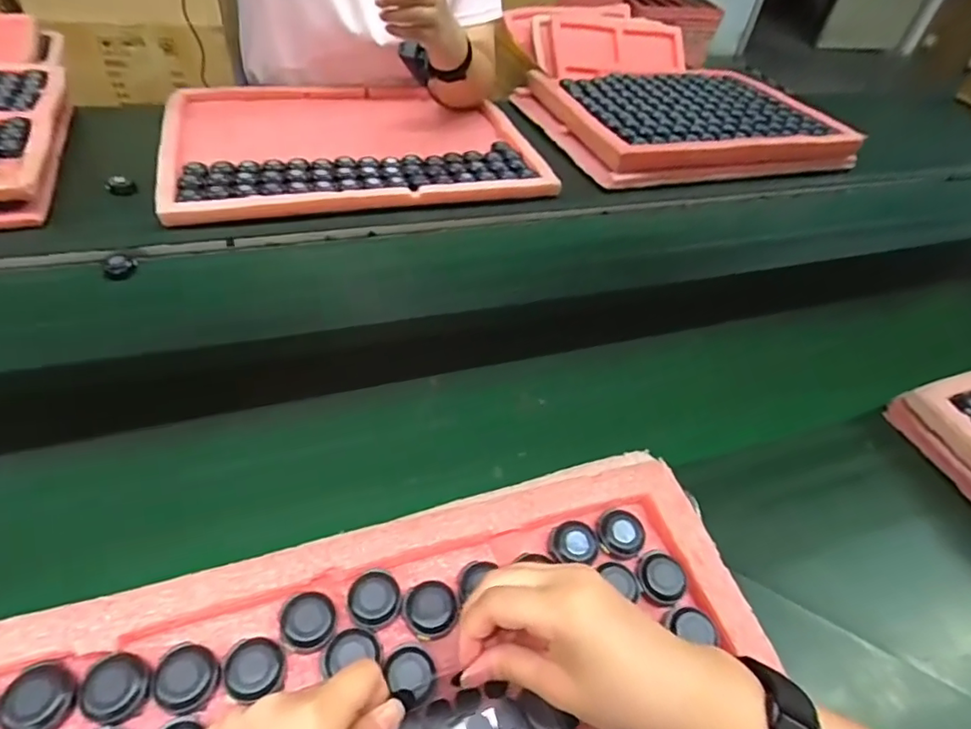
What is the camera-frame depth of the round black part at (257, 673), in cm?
27.7
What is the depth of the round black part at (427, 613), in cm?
30.6
